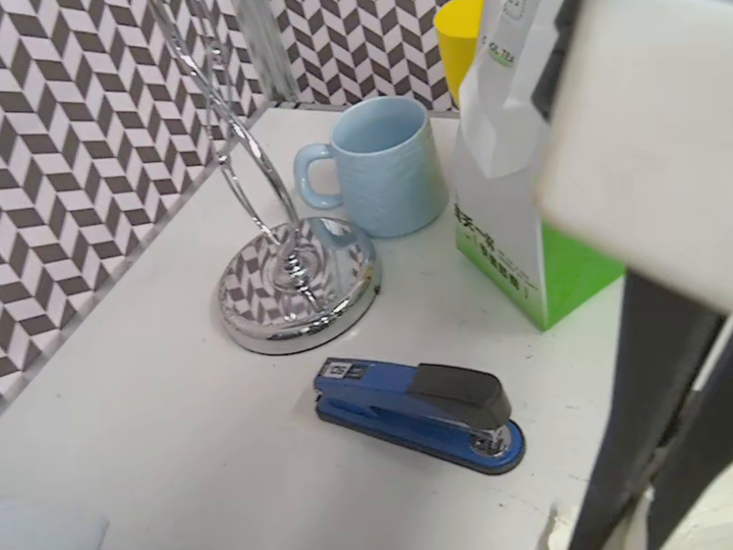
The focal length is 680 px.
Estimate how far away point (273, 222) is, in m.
0.689
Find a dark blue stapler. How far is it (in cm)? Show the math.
Pixel: (423, 408)
Opposite edges: (320, 368), (523, 436)
Span in pixels = √((523 - 320)² + (436 - 368)²) = 214 px
True span ≈ 14.7 cm
Distance = focal length × true span / span in pixels = 680 × 14.7 / 214 = 46.7 cm
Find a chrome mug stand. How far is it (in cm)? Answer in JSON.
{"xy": [293, 287], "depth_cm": 59.4}
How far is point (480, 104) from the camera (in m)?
0.457
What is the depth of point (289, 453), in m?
0.496
